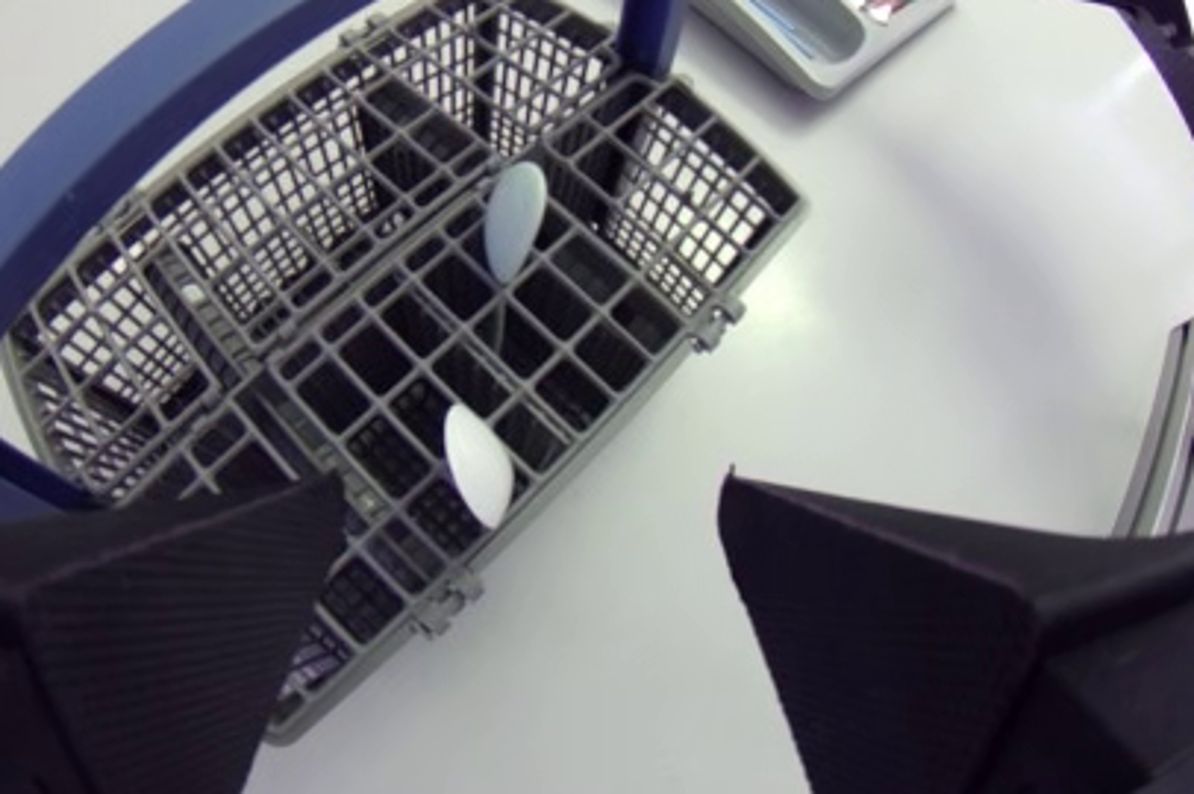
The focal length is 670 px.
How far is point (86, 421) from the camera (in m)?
0.151
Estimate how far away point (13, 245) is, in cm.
6.7
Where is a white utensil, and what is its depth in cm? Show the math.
Position in the image: (477, 454)
Edge pixels: (461, 406), (500, 523)
Size in the image = sqrt((500 - 461)**2 + (523 - 406)**2) = 123 px
True size ~ 2.6 cm
Depth = focal length * true size / size in the image = 670 * 2.6 / 123 = 14.2 cm
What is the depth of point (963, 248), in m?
0.342
